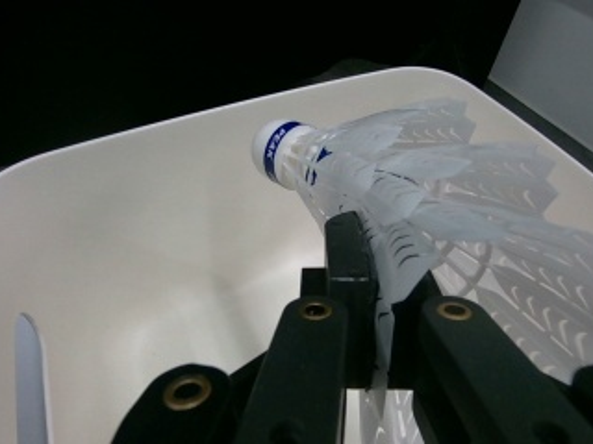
Input: For this image, determine the depth of the surface at column 345, row 282.
Output: The depth is 7.7 cm.
Input: Can you tell how far the surface at column 214, row 356 is from the camera?
Output: Looks like 27.0 cm.
Input: Give me the direct distance from the surface at column 214, row 356 to the surface at column 215, row 228.
Output: About 8.5 cm apart.
Input: For this image, determine the depth of the surface at column 89, row 422.
Output: About 20.6 cm from the camera.
Input: the surface at column 8, row 398 further than 20 cm from cam
Return a boolean.
Output: False
Input: What's the camera's distance to the surface at column 21, row 389?
Output: The surface at column 21, row 389 sits about 16.1 cm away.
Input: Estimate depth: the surface at column 215, row 228.
Output: Somewhere near 26.5 cm.
